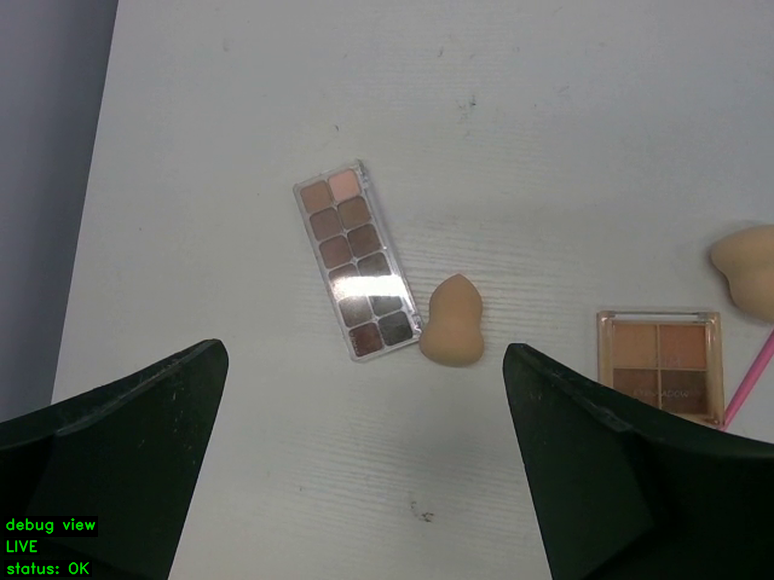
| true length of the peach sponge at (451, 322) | 5.5 cm |
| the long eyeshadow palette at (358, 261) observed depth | 31.6 cm |
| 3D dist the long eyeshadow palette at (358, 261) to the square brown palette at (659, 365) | 19.6 cm |
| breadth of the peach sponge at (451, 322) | 3.2 cm |
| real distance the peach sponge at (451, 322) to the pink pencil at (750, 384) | 17.9 cm |
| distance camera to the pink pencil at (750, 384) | 27.4 cm |
